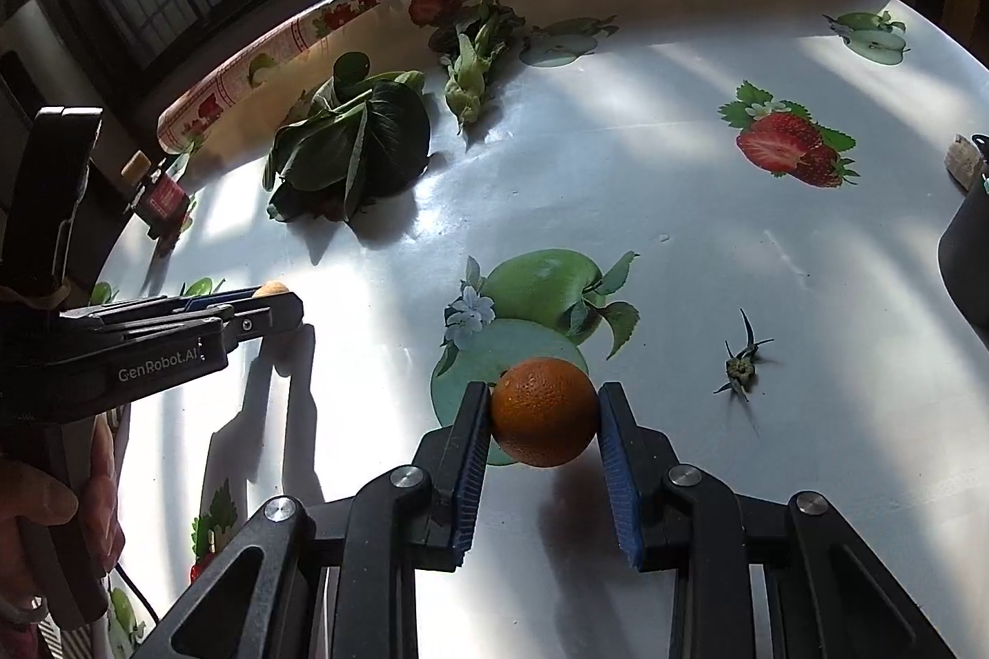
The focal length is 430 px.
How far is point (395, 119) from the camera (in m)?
0.23
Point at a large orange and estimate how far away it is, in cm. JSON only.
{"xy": [545, 412], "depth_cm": 10.6}
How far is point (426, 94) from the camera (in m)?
0.29
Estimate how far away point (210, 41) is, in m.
0.97
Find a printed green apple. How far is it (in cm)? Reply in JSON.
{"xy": [537, 285], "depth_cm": 17.5}
